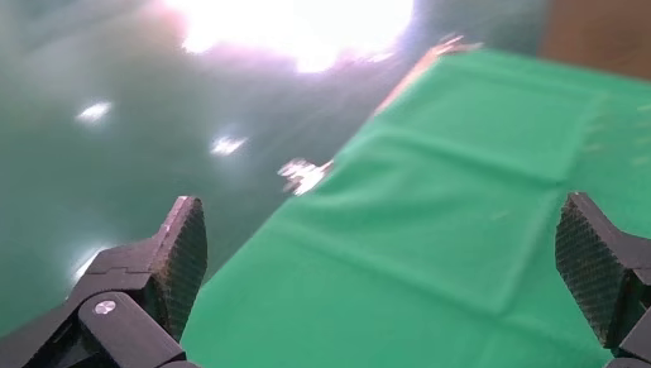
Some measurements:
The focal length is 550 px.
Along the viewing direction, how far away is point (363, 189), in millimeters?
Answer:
About 752 millimeters.
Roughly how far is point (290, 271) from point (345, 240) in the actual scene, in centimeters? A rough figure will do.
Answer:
About 8 centimeters, straight-line.
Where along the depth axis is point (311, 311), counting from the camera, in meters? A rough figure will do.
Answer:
It's roughly 0.60 meters from the lens.
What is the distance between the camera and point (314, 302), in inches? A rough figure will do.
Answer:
24 inches, roughly.
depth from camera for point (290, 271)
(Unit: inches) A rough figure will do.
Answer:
Estimated at 25 inches.
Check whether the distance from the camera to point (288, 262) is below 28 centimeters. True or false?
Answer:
false
